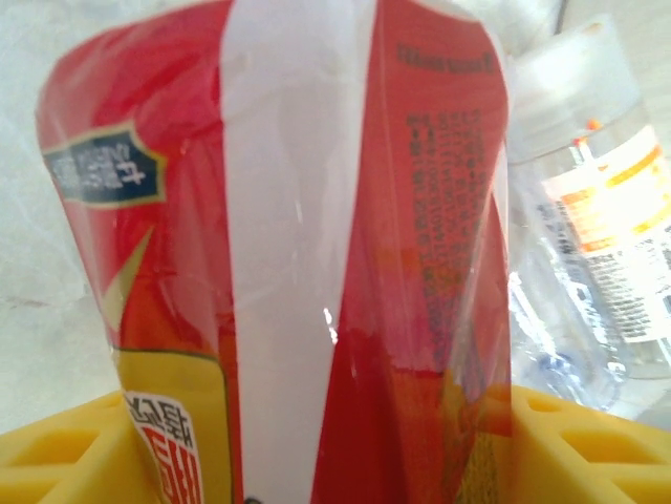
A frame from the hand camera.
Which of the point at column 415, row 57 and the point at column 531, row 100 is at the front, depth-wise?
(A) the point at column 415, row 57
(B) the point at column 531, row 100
A
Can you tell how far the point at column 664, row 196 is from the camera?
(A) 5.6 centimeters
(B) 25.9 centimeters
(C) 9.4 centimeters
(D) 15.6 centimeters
D
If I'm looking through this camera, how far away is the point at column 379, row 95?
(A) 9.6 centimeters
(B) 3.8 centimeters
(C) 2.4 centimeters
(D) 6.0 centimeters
D
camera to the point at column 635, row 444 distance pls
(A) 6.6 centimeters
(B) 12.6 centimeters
A
